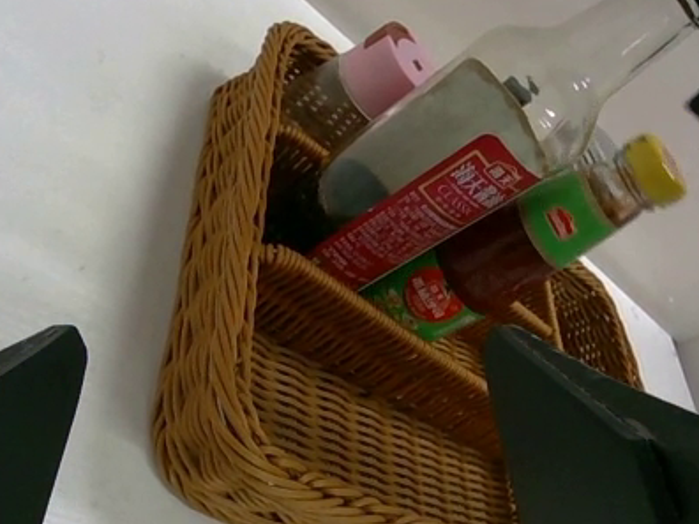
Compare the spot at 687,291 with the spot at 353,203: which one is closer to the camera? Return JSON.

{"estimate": "spot at 353,203"}

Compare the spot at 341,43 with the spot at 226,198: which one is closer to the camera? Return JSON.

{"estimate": "spot at 226,198"}

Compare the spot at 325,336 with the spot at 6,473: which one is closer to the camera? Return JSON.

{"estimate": "spot at 6,473"}

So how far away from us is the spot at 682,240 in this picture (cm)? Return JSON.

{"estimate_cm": 84.2}

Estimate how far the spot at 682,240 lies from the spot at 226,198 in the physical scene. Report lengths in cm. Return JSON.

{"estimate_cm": 68.8}

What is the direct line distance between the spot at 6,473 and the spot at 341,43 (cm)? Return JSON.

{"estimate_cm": 55.0}

